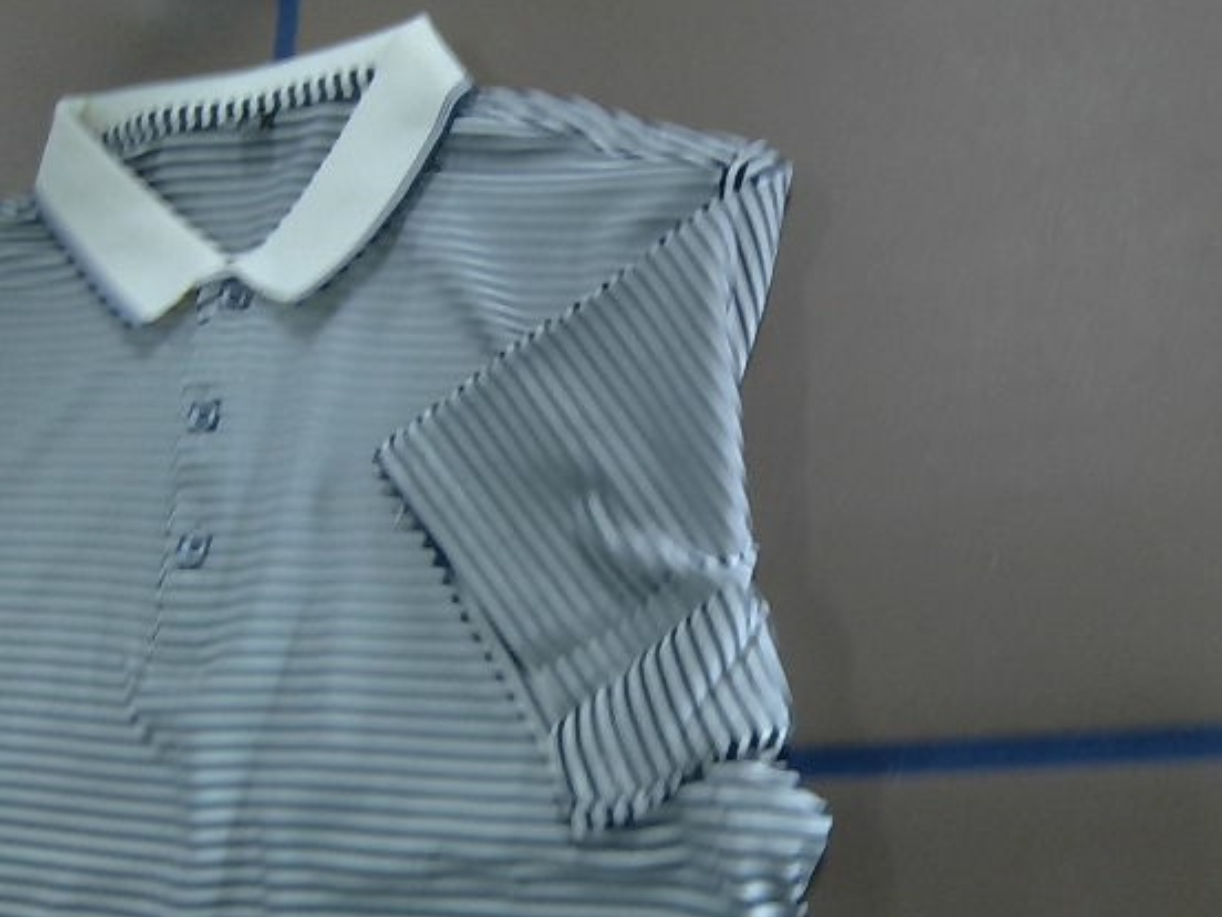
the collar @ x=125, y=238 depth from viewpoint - 0.40 m.
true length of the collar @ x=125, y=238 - 0.16 m.
